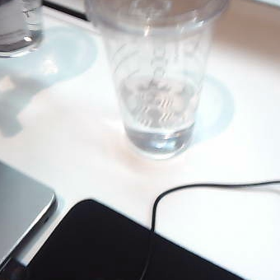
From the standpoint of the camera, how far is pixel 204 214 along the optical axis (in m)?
0.306

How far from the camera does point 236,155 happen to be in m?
0.342

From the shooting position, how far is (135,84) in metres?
0.268

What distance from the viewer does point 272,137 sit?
0.353m

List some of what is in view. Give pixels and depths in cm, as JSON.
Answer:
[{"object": "taller cup", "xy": [158, 63], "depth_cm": 24.8}]

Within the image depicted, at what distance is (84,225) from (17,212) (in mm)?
53

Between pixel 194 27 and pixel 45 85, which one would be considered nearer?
pixel 194 27

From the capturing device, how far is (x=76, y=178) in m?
0.336

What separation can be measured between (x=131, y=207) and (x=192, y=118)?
0.091m

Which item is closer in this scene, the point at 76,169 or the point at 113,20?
the point at 113,20

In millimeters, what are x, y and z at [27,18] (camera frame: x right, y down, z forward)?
(-101, -109, 342)

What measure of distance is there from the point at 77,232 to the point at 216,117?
176 millimetres

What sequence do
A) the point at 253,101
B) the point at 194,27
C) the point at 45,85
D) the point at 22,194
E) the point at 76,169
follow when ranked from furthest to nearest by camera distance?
the point at 45,85 > the point at 253,101 > the point at 76,169 > the point at 22,194 > the point at 194,27

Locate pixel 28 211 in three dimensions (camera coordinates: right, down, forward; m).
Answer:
(-0.088, 0.056, 0.295)

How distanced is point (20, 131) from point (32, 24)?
0.103 m

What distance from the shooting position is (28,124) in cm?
38.1

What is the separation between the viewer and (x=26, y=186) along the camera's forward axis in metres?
0.309

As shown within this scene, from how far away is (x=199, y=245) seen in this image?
29.0 centimetres
